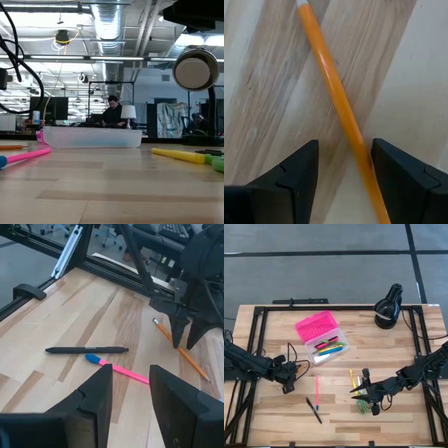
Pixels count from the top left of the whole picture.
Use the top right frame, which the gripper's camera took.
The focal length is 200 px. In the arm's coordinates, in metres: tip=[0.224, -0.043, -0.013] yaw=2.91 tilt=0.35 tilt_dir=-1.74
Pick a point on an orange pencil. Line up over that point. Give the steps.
Orange pencil: pixel (333, 87)
Where the gripper would land: (347, 149)
Gap right in the picture ~ -0.007 m
Gap up in the picture ~ 0.032 m
Picture right, in the arm's axes = (cos(yaw), sin(yaw)) = (cos(2.91), sin(2.91)) = (-0.973, 0.230)
Picture up, in the arm's axes = (-sin(yaw), cos(yaw)) = (-0.230, -0.973)
Move = gap right * picture right + gap up * picture up = -0.007 * (-0.973, 0.230) + 0.032 * (-0.230, -0.973) = (-0.001, -0.033) m
Target = tip + move = (0.224, -0.043) + (-0.001, -0.033) = (0.223, -0.076) m
Distance to move = sqrt((-0.001)**2 + (-0.033)**2) = 0.033 m
Lined up before moving (within 0.02 m)? 0.033 >= 0.02, so no
